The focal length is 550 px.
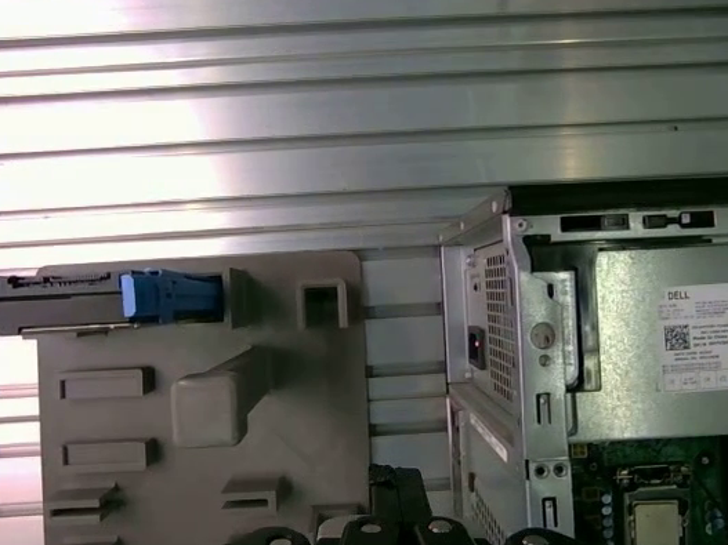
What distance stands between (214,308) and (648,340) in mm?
226

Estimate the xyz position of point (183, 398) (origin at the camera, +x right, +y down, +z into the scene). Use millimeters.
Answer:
(-75, 52, 225)

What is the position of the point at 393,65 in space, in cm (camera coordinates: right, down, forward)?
(2.0, -14.4, 38.0)

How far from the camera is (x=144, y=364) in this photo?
0.36m

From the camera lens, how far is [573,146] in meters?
0.38

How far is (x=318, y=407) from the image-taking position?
364 millimetres

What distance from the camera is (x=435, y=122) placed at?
379 millimetres

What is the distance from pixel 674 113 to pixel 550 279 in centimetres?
26.0

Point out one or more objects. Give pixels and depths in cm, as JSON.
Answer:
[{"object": "disk", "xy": [46, 298], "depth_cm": 21.6}]

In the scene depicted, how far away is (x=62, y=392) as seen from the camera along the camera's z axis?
35.0 centimetres

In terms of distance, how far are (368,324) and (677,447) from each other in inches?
8.61

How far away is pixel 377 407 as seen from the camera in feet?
1.21

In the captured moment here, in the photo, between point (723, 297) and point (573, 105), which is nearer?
point (723, 297)

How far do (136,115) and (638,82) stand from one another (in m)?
0.35

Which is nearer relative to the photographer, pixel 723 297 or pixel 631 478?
pixel 723 297

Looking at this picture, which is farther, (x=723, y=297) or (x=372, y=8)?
(x=372, y=8)

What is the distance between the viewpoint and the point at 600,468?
351mm

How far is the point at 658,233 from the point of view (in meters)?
0.21
